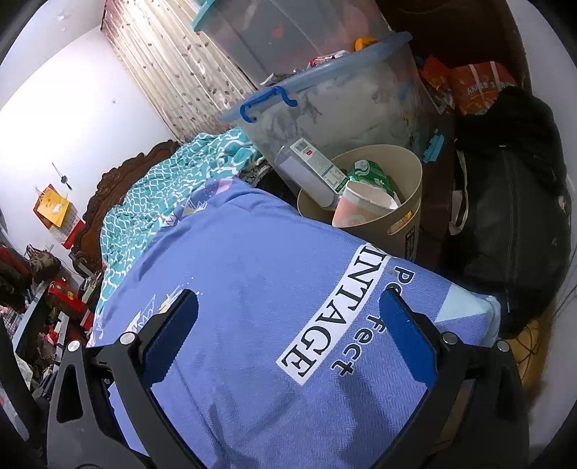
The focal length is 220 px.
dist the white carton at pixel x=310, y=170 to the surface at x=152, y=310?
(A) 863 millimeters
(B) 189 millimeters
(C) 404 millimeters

C

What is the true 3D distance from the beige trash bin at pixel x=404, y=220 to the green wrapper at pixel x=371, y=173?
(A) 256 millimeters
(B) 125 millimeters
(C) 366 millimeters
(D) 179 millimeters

B

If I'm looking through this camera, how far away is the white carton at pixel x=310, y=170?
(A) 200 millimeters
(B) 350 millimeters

B

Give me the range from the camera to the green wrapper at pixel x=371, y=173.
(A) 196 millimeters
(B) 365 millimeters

B

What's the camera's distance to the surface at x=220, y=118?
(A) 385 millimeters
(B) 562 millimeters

B

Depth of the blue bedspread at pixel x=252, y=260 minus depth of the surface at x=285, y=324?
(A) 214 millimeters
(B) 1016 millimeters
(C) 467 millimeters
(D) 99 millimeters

D

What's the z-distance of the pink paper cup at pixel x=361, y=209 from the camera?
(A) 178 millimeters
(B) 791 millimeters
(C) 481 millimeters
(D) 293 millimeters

D

